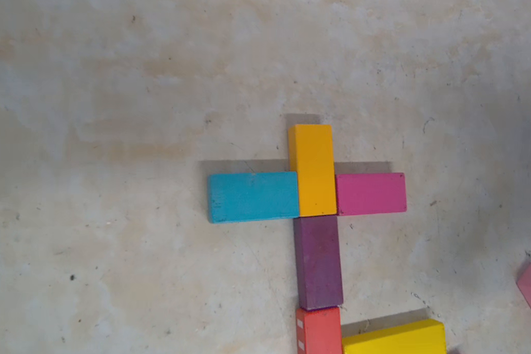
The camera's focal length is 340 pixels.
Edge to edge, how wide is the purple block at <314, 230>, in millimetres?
The width across the purple block at <314, 230> works out to 31 mm.
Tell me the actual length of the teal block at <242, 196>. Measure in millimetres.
The maximum extent of the teal block at <242, 196> is roughly 60 mm.
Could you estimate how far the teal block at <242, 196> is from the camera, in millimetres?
In this image, the depth of the teal block at <242, 196> is roughly 221 mm.
